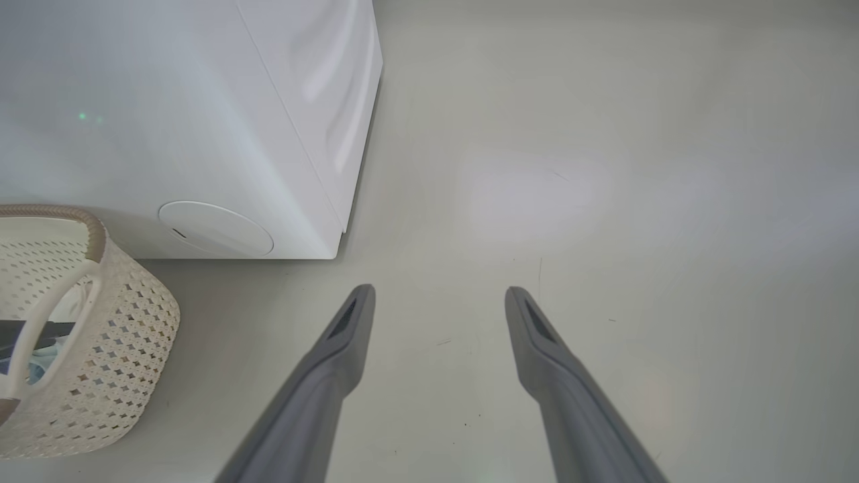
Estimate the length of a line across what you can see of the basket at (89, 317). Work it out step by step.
True size ≈ 20.3 cm
Endpoints: (89, 213), (89, 450)
Size in the image = 450 - 213 = 237 px
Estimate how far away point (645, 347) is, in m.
0.29
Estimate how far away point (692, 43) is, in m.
0.57
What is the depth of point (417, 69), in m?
0.60
